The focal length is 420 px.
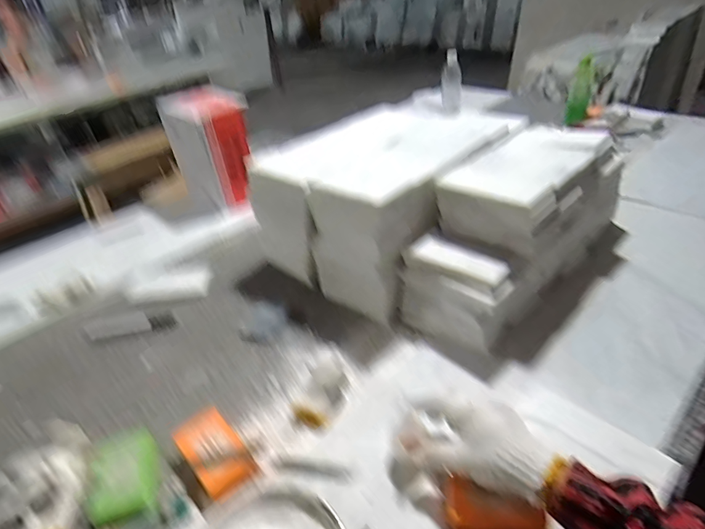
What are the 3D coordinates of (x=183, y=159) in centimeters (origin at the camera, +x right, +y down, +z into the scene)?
(-44.1, -27.5, 110.3)

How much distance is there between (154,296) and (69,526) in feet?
1.406

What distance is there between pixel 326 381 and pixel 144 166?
2.331 m

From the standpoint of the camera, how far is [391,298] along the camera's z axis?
681 millimetres

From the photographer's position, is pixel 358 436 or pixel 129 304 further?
pixel 129 304

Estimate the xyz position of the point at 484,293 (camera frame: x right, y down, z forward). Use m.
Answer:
(0.178, 0.039, 0.567)

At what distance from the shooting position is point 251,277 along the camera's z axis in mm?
839

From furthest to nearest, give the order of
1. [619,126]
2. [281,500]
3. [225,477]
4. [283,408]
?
[619,126]
[283,408]
[225,477]
[281,500]

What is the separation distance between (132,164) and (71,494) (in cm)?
225.5

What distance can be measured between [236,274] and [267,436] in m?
0.380

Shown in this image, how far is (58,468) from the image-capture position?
49.4 cm

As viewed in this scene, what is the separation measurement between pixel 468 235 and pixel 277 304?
353 mm

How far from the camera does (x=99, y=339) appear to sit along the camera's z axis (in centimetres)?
72.7

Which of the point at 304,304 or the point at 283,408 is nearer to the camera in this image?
the point at 283,408

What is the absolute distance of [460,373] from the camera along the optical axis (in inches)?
23.10

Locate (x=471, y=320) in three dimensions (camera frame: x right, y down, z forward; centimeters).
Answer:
(16.6, 7.9, 59.1)

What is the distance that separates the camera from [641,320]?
0.652 m

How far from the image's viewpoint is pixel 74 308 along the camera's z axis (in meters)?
0.815

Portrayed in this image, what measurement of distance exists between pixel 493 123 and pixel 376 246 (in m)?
0.401

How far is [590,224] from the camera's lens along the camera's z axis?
2.459 feet

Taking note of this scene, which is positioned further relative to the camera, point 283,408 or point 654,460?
point 283,408

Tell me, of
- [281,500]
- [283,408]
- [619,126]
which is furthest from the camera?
[619,126]

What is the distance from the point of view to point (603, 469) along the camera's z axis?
454mm
